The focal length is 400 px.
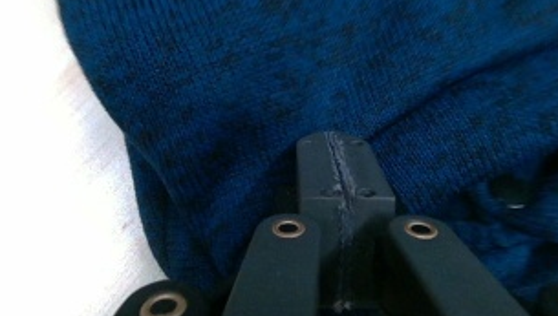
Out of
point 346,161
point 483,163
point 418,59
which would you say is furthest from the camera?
point 418,59

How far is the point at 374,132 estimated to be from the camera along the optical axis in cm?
12.8

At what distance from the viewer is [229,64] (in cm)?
12.3

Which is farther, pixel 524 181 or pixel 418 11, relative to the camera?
pixel 418 11

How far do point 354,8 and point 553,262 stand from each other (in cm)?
10.8

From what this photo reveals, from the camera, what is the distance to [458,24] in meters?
0.146

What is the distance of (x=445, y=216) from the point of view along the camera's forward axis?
4.64 inches

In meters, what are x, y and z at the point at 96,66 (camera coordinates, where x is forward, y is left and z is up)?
(0.118, 0.054, 0.027)

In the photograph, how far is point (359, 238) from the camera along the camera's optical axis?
3.22 inches

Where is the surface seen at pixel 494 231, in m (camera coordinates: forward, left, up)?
(0.116, -0.064, -0.022)

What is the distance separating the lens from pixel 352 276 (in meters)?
0.083

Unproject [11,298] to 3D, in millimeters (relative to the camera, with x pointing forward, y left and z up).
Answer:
(117, 76, -40)

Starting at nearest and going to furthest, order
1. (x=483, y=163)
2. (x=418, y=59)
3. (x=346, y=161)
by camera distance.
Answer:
(x=346, y=161), (x=483, y=163), (x=418, y=59)

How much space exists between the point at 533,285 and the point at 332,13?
109 mm

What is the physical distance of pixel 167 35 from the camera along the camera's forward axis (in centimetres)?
12.4

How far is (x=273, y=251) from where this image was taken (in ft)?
0.219

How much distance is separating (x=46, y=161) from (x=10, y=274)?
35 mm

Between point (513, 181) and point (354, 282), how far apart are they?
74mm

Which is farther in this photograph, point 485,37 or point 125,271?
point 485,37

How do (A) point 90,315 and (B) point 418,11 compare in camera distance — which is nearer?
(A) point 90,315

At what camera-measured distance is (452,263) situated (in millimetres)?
62

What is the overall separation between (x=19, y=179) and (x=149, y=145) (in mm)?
51

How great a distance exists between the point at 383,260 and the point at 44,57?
0.440ft
